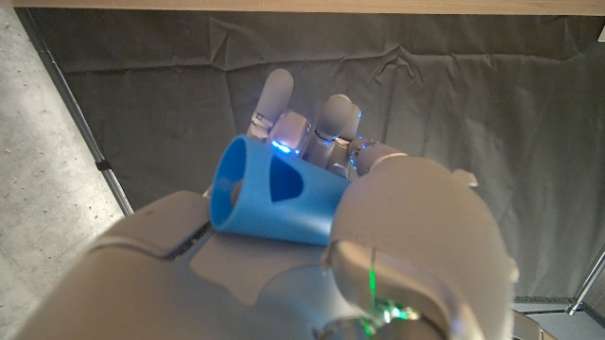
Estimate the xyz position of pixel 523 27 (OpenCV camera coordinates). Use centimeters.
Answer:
(45.8, -29.2, 44.4)

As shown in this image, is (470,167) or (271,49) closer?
(271,49)

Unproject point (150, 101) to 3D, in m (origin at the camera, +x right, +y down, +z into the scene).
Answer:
(-0.378, -0.170, 0.510)

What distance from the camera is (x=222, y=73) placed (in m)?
0.482

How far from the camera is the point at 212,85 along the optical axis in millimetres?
493

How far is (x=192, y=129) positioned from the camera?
0.539 metres

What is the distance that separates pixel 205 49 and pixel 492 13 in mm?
603

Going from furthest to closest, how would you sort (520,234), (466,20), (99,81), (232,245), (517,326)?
(520,234), (99,81), (466,20), (517,326), (232,245)

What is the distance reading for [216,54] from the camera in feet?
1.528

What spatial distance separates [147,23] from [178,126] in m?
0.202

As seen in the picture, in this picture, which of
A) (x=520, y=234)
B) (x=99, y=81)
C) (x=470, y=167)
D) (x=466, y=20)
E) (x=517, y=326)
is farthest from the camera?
(x=520, y=234)

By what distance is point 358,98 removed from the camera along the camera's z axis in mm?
501

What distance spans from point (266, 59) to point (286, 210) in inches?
18.89

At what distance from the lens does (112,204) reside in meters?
0.657

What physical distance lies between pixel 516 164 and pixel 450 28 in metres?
0.391

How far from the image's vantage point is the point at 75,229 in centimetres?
57.4

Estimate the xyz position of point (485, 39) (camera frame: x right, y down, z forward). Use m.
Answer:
(0.385, -0.275, 0.452)

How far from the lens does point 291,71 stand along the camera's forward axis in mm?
478

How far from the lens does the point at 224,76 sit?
19.12 inches

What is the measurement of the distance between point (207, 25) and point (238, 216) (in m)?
0.522

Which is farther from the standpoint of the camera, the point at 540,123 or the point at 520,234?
the point at 520,234

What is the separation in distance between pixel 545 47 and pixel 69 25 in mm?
1019

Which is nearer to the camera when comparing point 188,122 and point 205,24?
point 205,24
